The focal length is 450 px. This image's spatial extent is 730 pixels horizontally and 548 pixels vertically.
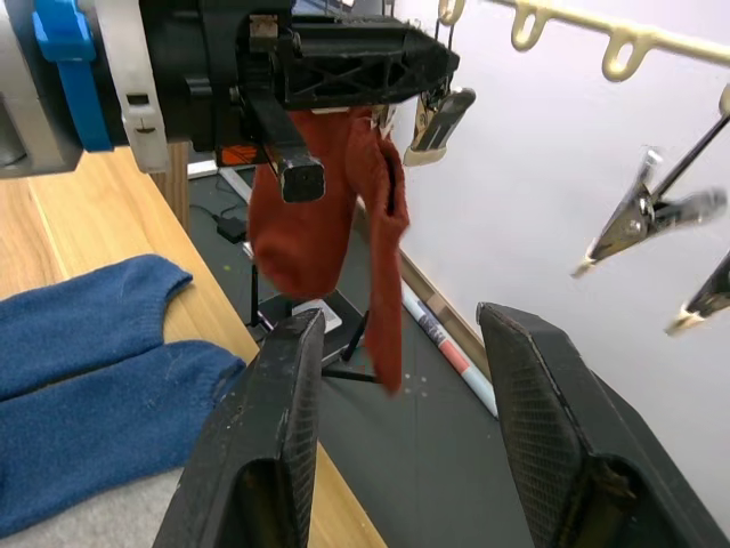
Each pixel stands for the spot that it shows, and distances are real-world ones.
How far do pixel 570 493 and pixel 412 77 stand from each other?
153 mm

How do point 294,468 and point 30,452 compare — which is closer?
point 294,468

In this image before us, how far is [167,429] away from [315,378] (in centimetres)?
23.3

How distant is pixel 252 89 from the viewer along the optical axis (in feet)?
0.470

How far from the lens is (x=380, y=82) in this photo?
6.46 inches

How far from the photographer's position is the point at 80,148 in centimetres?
14.4

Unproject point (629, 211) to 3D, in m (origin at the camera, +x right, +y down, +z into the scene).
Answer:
(0.105, -0.024, 0.176)

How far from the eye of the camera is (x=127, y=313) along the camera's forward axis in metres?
0.330

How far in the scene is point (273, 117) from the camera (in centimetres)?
13.8

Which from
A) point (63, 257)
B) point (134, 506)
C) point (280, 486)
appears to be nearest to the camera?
point (280, 486)

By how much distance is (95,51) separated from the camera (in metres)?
0.122

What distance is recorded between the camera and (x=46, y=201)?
42.4 centimetres

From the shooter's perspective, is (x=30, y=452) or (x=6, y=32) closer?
(x=6, y=32)

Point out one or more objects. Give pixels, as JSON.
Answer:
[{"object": "red sock", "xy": [325, 218]}]

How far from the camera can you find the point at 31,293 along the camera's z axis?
1.073 ft

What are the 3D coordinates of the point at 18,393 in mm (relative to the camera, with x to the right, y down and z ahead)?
(-220, 77, 278)

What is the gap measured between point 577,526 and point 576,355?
1.00 inches

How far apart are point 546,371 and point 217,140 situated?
0.131 meters
